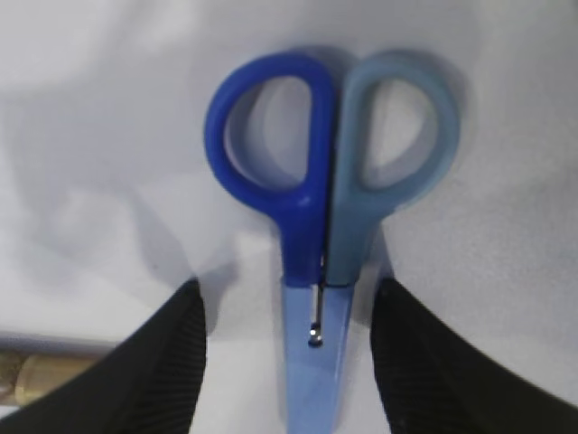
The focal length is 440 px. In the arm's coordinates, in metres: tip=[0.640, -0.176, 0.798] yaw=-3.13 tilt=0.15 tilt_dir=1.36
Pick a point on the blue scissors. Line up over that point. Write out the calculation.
Blue scissors: at (327, 244)
Where the gripper would land: (286, 293)
Gap right in the picture ≈ 0.009 m
Gap up in the picture ≈ 0.021 m
Picture right, in the arm's axes = (cos(yaw), sin(yaw)) = (cos(-3.13), sin(-3.13)) = (-1.000, -0.012)
Picture up, in the arm's axes = (-sin(yaw), cos(yaw)) = (0.012, -1.000)
Move = gap right × picture right + gap up × picture up = 0.009 × (-1.000, -0.012) + 0.021 × (0.012, -1.000) = (-0.009, -0.021) m
Goal = tip + move = (0.640, -0.176) + (-0.009, -0.021) = (0.631, -0.197) m
Length of the move = √((-0.009)² + (-0.021)²) = 0.023 m
Lined up to begin with (within 0.02 m)? 0.023 ≥ 0.02, so no
